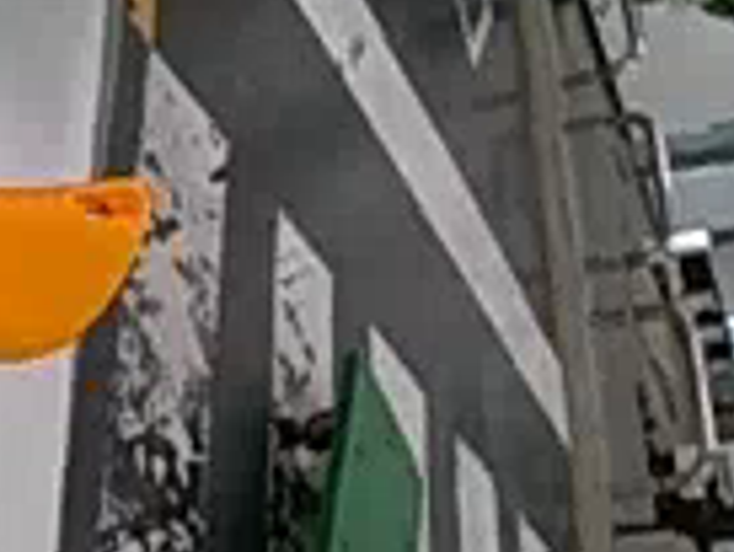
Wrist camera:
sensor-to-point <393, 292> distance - 4.1 metres.
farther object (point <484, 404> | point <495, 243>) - Point <495, 243>.
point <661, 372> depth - 9.3 metres.
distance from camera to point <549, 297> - 7.1 metres.
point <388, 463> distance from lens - 3.0 metres.
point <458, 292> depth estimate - 5.0 metres.
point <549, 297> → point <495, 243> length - 1.3 metres.
